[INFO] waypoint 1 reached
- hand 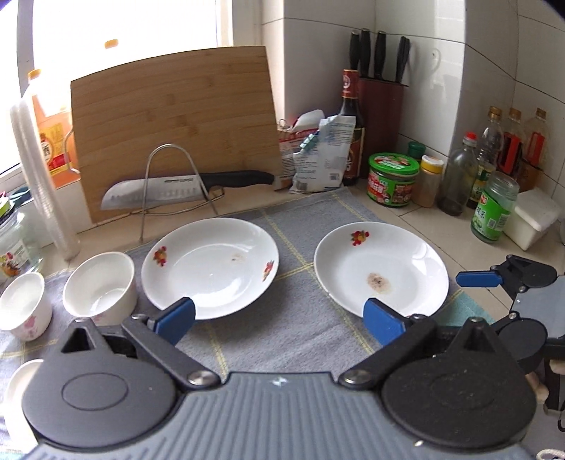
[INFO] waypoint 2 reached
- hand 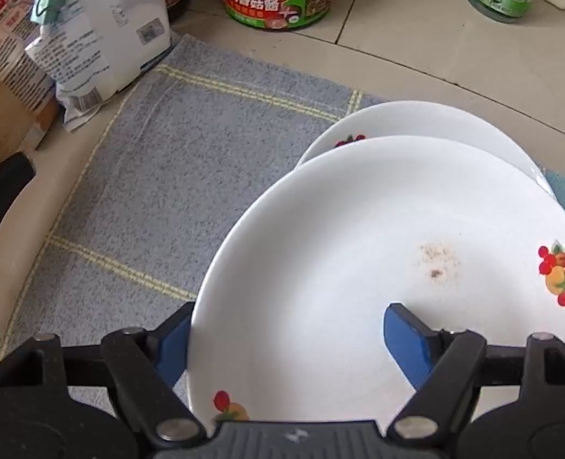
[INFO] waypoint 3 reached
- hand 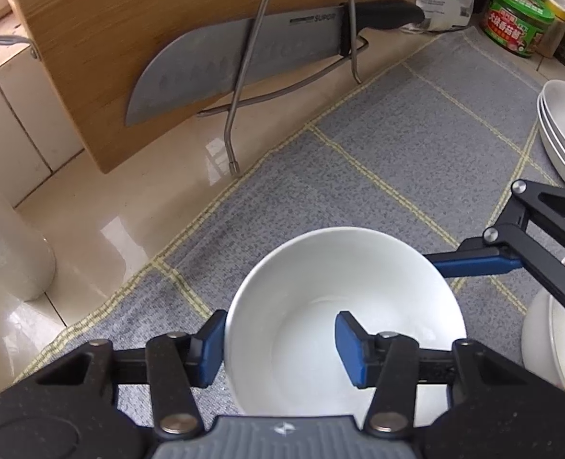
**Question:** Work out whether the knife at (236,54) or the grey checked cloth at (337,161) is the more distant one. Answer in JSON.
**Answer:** {"estimate": "grey checked cloth"}

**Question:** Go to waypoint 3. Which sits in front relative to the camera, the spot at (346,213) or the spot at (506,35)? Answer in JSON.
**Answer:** {"estimate": "spot at (346,213)"}

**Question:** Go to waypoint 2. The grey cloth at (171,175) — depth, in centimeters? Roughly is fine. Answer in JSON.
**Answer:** {"estimate_cm": 25}

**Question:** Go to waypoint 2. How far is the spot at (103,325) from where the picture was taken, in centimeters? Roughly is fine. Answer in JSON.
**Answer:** {"estimate_cm": 22}

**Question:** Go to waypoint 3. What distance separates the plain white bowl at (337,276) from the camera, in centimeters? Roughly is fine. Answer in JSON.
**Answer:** {"estimate_cm": 17}

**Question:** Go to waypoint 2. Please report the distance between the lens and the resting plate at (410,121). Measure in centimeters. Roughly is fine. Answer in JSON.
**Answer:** {"estimate_cm": 23}

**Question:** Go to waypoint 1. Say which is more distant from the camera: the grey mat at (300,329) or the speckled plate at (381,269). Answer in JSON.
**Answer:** {"estimate": "speckled plate"}

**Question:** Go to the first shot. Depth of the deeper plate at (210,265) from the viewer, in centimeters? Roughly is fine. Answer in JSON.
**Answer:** {"estimate_cm": 36}

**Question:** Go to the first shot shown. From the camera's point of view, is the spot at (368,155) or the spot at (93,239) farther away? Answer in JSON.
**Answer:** {"estimate": "spot at (368,155)"}

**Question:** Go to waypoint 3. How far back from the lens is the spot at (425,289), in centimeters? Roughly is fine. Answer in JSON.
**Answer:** {"estimate_cm": 15}

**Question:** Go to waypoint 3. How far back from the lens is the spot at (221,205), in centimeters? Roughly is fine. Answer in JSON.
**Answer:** {"estimate_cm": 23}

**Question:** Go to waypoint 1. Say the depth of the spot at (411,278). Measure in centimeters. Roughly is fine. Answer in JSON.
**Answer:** {"estimate_cm": 31}

